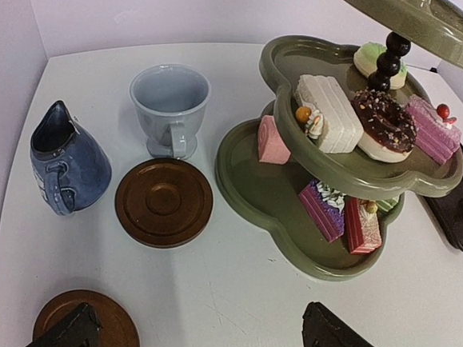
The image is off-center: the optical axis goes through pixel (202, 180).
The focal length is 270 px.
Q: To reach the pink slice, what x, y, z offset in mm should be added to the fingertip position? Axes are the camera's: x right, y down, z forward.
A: (214, -98, 93)
